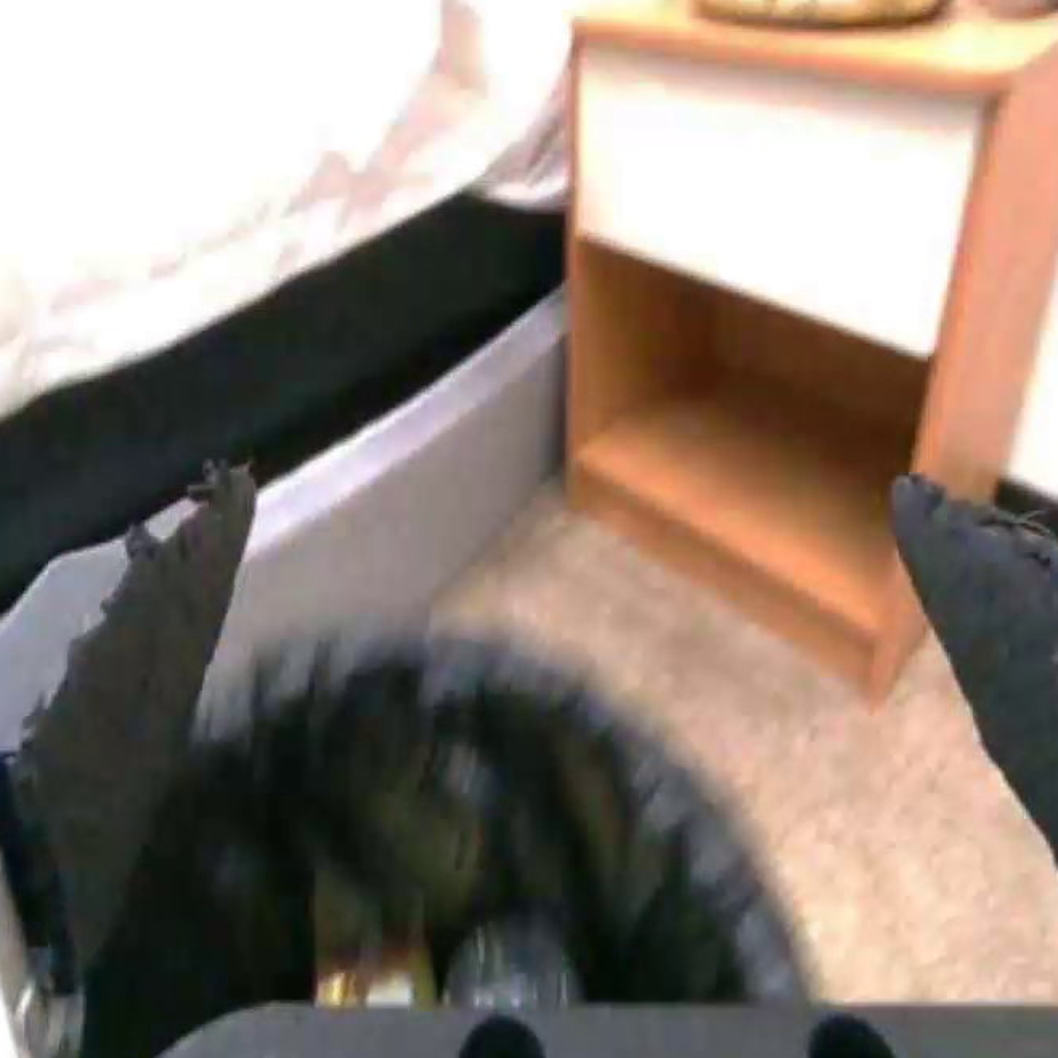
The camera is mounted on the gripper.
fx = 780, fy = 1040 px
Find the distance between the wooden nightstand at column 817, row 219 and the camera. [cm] Approximately 62.8 centimeters.
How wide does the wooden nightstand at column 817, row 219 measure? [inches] The wooden nightstand at column 817, row 219: about 18.8 inches.
